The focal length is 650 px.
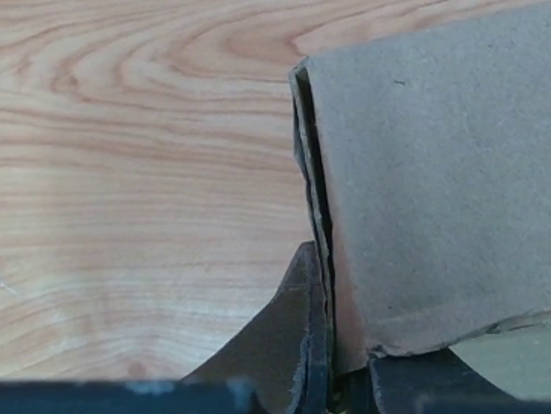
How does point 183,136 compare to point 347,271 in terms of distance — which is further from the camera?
point 183,136

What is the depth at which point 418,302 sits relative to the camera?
135 millimetres

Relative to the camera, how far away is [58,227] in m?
0.21

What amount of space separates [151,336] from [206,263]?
1.06 inches

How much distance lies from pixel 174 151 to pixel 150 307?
4.8 centimetres

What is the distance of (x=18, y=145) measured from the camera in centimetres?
21.4

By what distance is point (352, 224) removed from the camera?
14.0 cm

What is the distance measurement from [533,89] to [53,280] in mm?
150

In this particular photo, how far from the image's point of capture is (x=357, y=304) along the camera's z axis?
106mm

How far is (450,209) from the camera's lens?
5.63 inches

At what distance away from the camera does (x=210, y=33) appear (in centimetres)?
20.7

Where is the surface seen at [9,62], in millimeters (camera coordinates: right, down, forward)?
(-85, -47, 218)

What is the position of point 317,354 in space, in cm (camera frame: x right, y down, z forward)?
(0.6, 2.0, 8.8)

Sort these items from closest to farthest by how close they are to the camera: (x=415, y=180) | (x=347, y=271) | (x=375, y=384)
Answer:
(x=375, y=384), (x=347, y=271), (x=415, y=180)

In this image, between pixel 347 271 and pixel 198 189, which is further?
pixel 198 189

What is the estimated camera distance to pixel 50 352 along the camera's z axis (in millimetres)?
206

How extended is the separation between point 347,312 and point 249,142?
106 mm

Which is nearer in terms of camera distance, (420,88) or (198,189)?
(420,88)

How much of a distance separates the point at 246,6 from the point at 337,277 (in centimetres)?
11.6

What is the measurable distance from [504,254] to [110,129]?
0.419ft

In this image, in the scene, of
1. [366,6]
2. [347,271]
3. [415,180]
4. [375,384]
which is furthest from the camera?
[366,6]

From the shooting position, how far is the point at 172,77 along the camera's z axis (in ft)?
0.68

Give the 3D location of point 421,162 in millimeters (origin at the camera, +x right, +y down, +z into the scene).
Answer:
(34, -10, 147)
